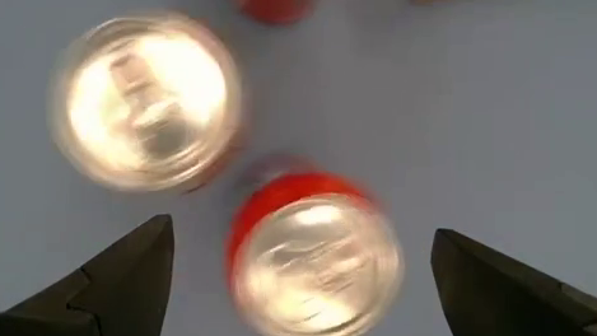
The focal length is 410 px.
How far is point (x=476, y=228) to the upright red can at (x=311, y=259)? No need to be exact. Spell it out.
seventeen centimetres
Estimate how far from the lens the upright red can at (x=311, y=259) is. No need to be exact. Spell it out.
fourteen centimetres
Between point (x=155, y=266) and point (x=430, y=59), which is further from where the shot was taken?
point (x=430, y=59)
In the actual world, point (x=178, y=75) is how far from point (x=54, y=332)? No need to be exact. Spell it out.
nine centimetres
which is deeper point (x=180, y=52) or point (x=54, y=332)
point (x=180, y=52)
